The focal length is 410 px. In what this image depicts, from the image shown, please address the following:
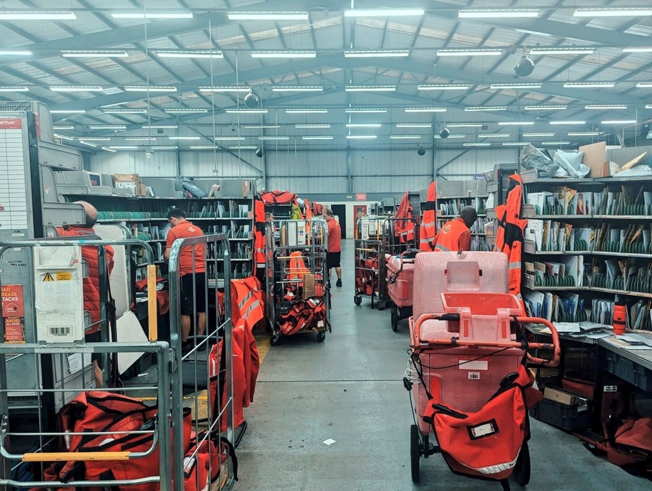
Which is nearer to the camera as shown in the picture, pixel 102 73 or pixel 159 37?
pixel 159 37

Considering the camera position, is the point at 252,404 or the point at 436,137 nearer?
the point at 252,404

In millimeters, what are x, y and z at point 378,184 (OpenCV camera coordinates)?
(2869, -3310, 22234)

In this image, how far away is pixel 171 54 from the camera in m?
8.77

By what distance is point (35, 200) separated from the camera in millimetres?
2703

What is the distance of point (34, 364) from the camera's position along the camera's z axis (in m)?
2.52

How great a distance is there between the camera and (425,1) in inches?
345

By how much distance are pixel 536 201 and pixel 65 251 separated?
12.6 ft

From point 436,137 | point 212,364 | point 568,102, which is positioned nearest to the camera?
point 212,364

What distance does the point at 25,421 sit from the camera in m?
2.58

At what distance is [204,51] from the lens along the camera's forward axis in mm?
8820

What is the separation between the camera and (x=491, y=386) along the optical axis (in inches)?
94.3

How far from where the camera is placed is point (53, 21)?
9031 mm

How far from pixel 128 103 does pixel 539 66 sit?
1528cm

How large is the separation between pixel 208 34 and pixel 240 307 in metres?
10.4

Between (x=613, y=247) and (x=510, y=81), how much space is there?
1196 centimetres

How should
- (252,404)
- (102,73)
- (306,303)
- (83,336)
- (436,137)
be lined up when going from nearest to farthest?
(83,336), (252,404), (306,303), (102,73), (436,137)

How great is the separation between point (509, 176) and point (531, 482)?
2838mm

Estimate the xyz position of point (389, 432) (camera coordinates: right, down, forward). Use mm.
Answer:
(509, 1509, 3314)

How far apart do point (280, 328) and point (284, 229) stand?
146cm

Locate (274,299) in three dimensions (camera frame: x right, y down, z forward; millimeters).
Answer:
(-694, 734, 5586)

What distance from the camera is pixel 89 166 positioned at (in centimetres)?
2253

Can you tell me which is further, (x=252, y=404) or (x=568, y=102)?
(x=568, y=102)
